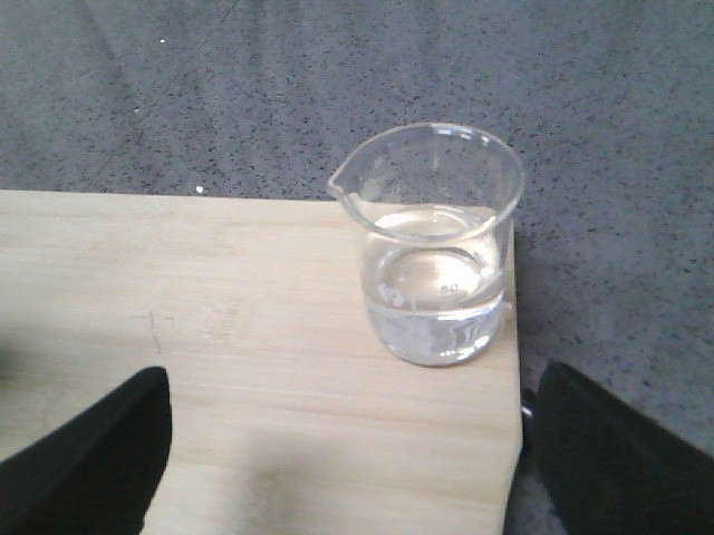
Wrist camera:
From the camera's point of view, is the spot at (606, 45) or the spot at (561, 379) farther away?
The spot at (606, 45)
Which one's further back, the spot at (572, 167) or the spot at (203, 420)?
The spot at (572, 167)
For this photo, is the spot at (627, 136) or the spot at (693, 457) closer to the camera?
The spot at (693, 457)
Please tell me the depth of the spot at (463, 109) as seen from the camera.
30.9 centimetres
